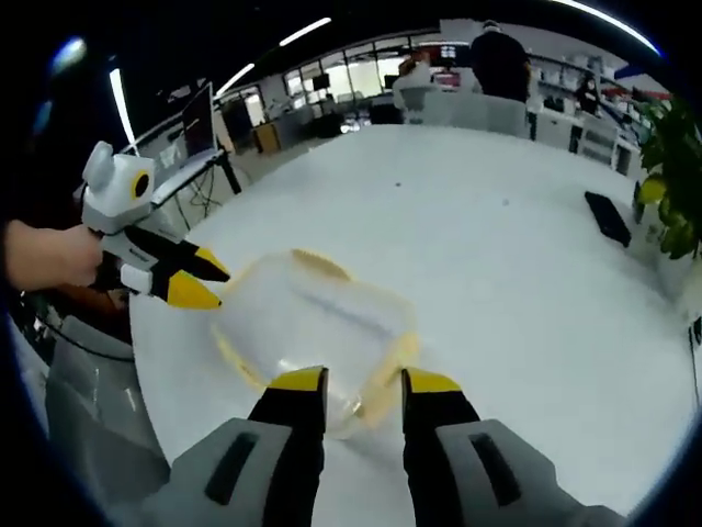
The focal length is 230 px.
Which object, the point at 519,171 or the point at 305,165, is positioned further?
the point at 305,165

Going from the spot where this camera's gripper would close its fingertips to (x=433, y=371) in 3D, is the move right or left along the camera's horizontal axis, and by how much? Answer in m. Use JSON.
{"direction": "right", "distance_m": 0.052}

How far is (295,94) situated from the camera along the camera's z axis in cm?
428.6

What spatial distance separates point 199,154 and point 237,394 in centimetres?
80.8

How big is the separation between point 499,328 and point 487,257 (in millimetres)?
100

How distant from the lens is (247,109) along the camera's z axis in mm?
4096

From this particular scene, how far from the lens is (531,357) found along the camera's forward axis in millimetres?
161

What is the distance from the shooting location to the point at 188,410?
0.178 metres

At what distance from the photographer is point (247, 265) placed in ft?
1.136

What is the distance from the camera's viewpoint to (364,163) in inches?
22.37

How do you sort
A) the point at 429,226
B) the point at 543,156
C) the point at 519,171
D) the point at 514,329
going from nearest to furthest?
the point at 514,329
the point at 429,226
the point at 519,171
the point at 543,156

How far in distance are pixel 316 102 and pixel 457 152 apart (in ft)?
16.796

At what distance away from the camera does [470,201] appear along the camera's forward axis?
0.351 metres

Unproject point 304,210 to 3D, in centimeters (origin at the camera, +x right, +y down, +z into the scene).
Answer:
(-10.9, -11.2, 43.6)

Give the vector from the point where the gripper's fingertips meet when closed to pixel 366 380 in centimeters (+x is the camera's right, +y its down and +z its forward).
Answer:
(-0.6, 4.4, 6.0)

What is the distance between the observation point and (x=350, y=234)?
1.130ft

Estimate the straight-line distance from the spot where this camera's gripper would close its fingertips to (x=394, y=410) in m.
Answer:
0.072

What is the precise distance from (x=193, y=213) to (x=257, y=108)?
5.177 meters

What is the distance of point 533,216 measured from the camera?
0.294 meters

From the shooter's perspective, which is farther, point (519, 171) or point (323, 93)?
point (323, 93)

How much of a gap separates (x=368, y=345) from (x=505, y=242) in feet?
0.733

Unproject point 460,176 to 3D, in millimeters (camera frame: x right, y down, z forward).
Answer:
(206, -189, 425)

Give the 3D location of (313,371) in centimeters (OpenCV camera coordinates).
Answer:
(-2.3, 5.0, 10.2)

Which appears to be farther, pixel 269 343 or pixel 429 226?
pixel 429 226

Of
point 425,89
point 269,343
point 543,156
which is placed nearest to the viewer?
point 269,343

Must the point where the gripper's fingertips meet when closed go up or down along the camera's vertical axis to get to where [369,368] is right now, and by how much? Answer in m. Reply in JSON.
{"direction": "down", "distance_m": 0.035}

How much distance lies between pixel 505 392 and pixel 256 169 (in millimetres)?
4587
